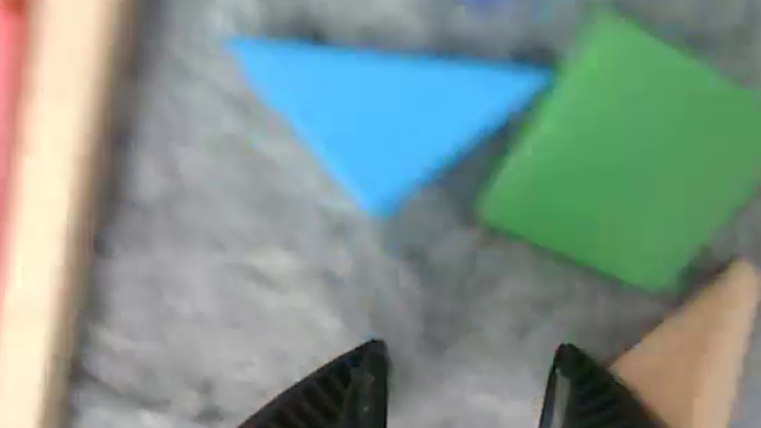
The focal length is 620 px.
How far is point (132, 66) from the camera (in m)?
0.100
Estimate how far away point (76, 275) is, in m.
0.114
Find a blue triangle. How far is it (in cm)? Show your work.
Pixel: (392, 108)
Endpoints: (375, 214), (390, 52)
Size in pixels = sqrt((390 - 375)^2 + (214 - 52)^2) = 163 px
True size: about 2.4 cm
Depth = focal length * true size / size in pixels = 620 * 2.4 / 163 = 9.1 cm
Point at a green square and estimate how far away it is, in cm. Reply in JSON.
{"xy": [635, 156], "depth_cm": 9.6}
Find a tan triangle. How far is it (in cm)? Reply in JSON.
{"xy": [691, 355], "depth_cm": 10.3}
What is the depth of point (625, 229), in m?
0.101
